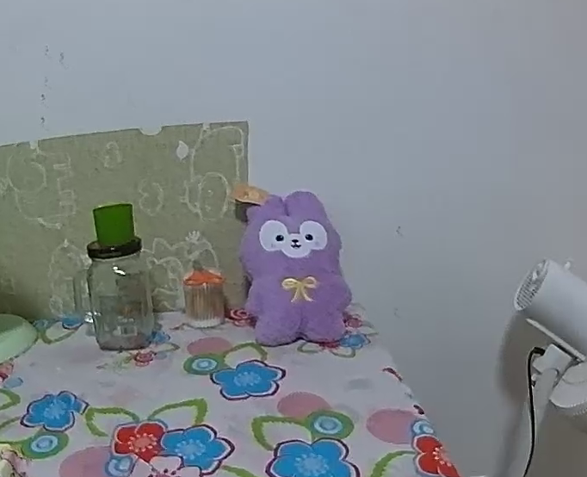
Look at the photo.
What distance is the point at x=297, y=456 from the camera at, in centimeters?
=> approx. 44.5 cm
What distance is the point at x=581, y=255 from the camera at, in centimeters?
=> approx. 88.0 cm
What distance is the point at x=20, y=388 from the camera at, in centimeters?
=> approx. 55.7 cm
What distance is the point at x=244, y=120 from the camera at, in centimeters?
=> approx. 76.7 cm
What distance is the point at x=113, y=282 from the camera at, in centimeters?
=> approx. 65.0 cm
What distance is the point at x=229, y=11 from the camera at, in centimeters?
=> approx. 72.6 cm
